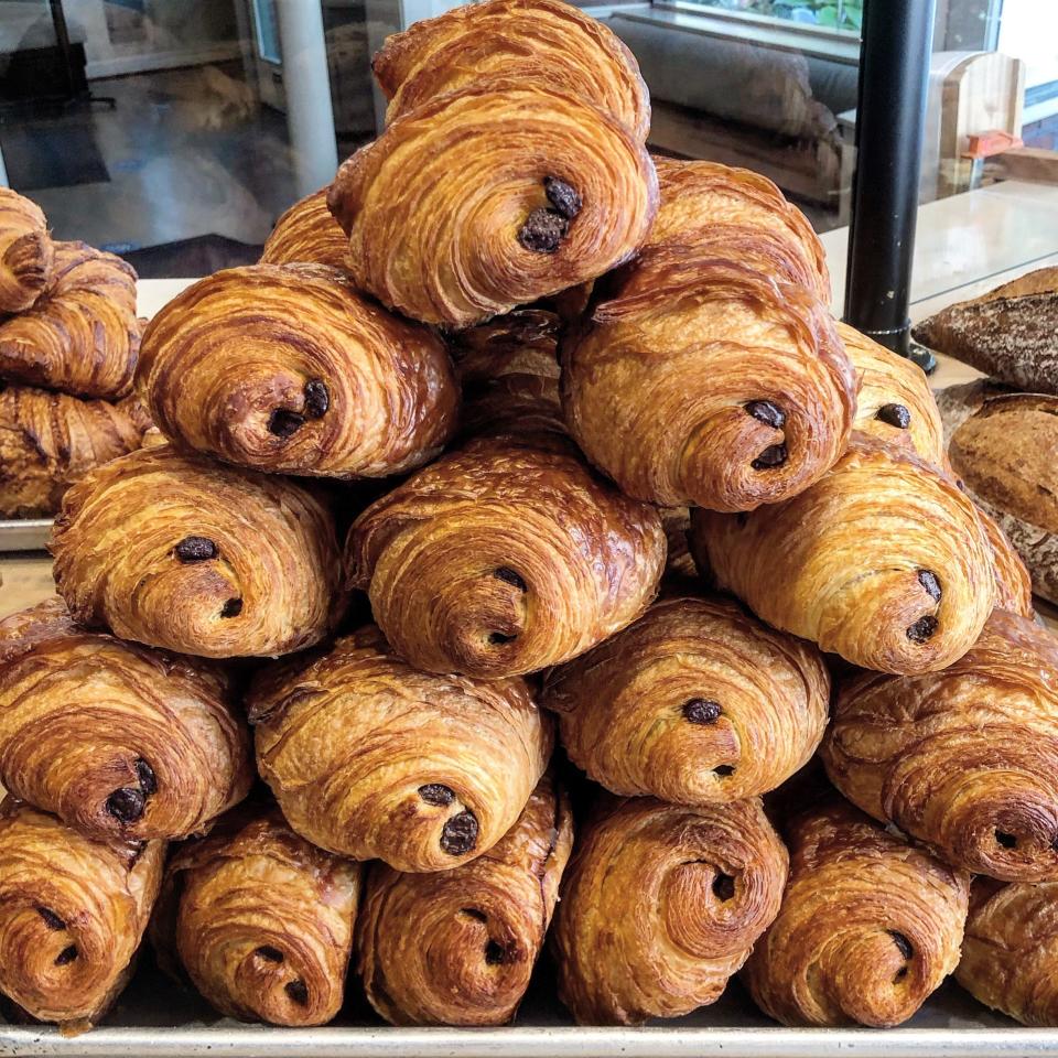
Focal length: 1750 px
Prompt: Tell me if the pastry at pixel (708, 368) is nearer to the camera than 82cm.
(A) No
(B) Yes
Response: B

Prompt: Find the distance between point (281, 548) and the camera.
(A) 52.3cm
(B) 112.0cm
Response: A

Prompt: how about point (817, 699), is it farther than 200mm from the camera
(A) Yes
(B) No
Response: A

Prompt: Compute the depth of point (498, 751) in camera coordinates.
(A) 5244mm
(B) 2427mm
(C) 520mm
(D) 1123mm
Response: C

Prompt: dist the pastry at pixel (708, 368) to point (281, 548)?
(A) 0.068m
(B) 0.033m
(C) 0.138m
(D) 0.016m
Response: C

